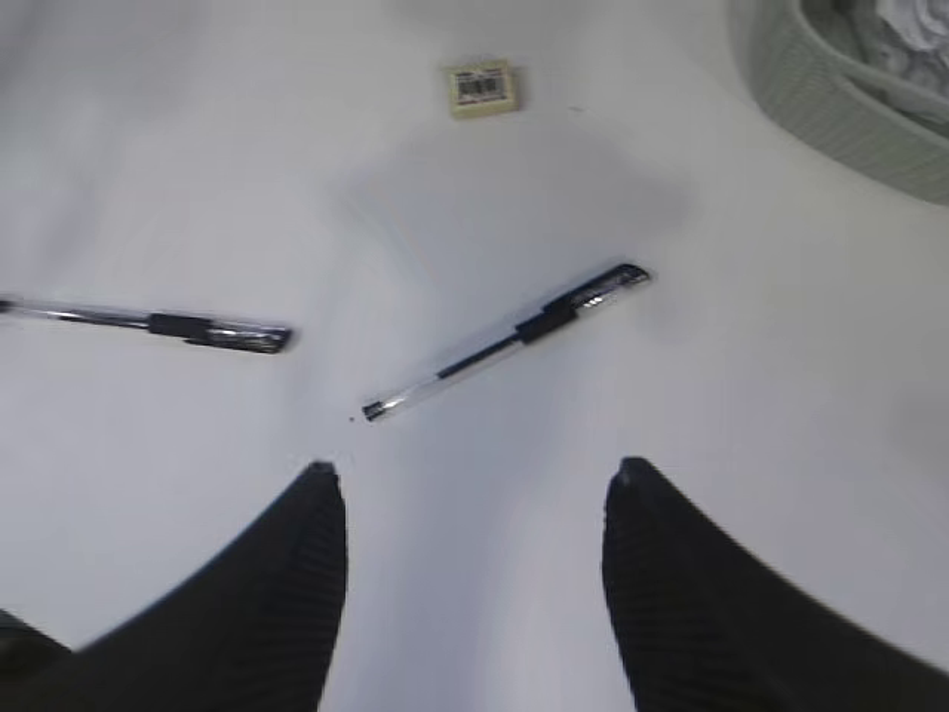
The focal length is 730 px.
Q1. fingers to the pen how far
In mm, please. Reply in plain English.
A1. From the fingertips, the distance to the pen comes to 228 millimeters.

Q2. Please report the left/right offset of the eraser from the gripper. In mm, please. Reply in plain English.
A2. The horizontal offset in the image from the tool tip to the eraser is 13 millimeters right.

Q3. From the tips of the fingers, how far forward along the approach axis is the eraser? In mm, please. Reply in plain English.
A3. The forward distance from the fingertips along the tool axis to the eraser is 272 millimeters.

